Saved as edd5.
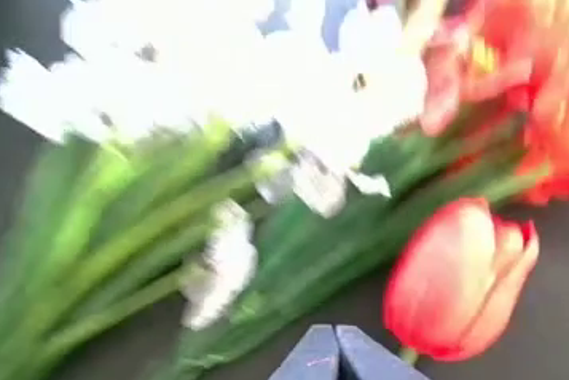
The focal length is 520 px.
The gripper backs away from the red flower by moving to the left.
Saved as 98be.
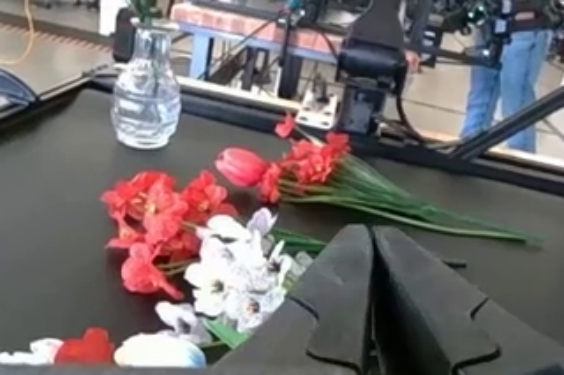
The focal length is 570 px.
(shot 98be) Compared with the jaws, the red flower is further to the left in the image.
